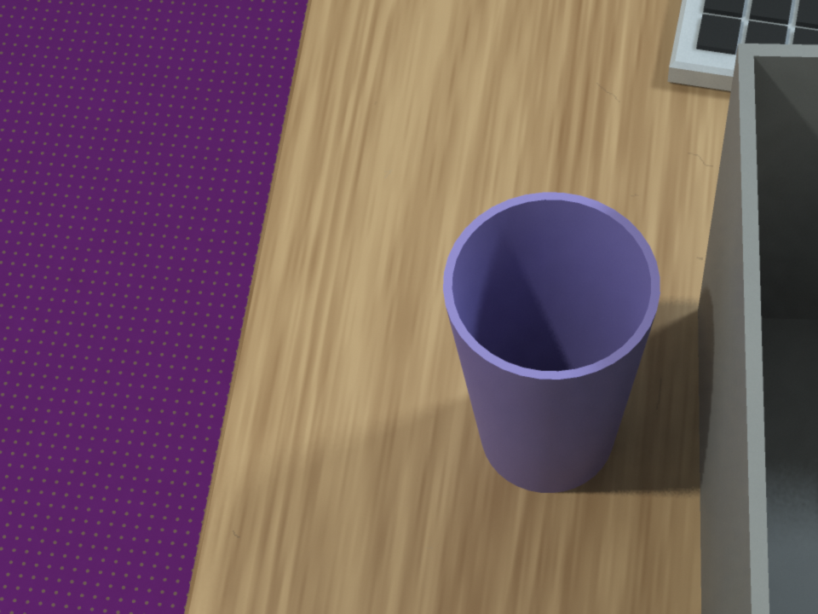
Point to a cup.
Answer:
[550, 316]

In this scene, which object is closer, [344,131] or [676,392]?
[676,392]

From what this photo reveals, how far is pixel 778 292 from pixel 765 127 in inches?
4.31

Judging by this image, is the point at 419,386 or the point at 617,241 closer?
the point at 617,241

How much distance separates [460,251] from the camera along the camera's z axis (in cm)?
69.7

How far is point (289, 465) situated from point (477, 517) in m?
0.074

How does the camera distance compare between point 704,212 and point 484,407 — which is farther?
point 704,212

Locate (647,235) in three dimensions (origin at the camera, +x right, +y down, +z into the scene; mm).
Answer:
(94, -28, 826)

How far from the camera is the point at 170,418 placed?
164.5cm

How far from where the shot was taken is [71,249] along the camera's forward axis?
68.01 inches

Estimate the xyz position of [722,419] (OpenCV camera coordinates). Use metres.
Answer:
(0.102, 0.037, 0.681)

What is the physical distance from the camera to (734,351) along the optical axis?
644 millimetres

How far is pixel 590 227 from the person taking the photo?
28.04 inches

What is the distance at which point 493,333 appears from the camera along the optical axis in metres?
0.755

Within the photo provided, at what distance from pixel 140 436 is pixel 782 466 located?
0.937 m

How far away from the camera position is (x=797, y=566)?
0.751 metres

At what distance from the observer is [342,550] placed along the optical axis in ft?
2.510

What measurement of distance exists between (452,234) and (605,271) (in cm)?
11.8
